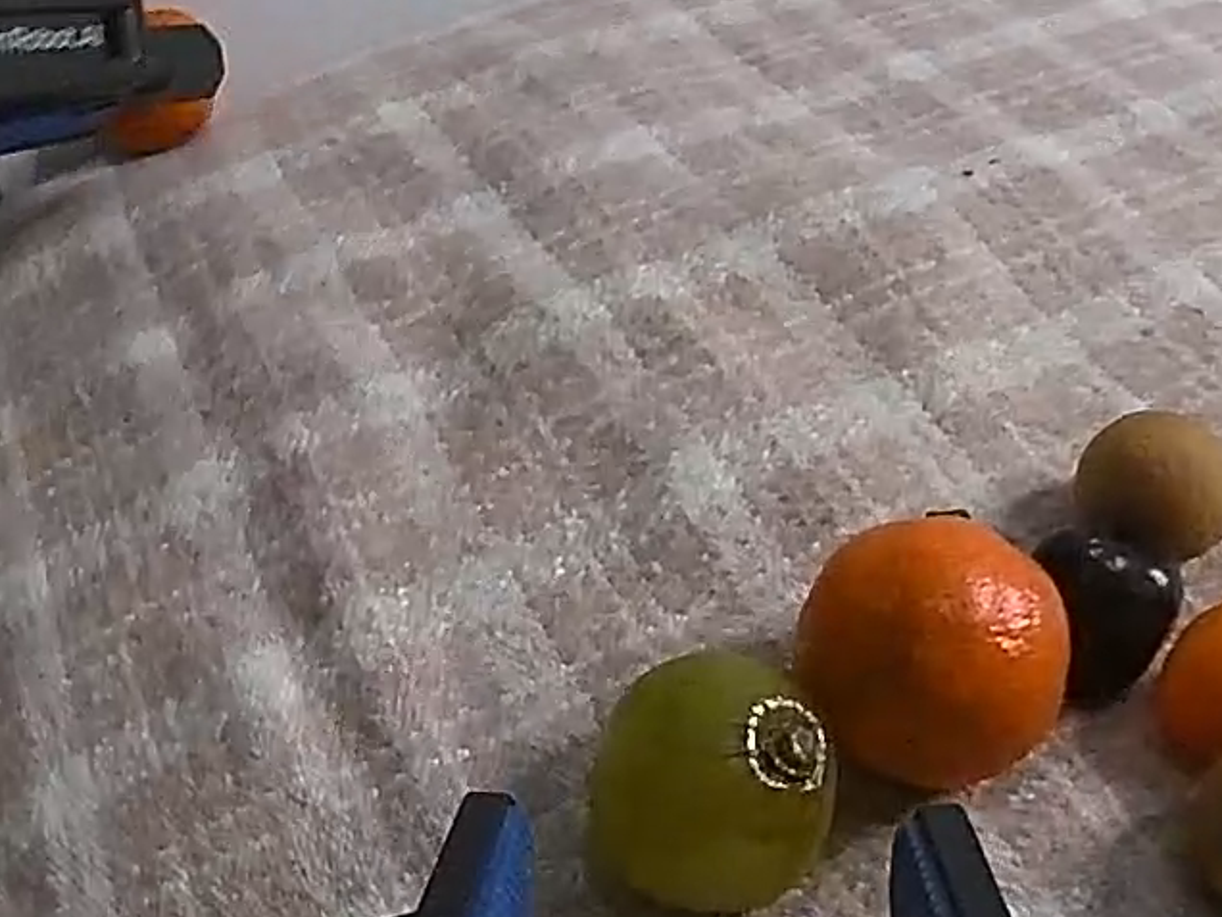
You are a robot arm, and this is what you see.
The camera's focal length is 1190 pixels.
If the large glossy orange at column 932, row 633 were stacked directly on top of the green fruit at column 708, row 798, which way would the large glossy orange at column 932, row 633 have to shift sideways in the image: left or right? left
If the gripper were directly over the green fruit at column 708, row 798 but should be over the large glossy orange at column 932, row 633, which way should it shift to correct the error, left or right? right
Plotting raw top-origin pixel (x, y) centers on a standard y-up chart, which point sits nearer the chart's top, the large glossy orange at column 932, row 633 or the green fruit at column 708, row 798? the green fruit
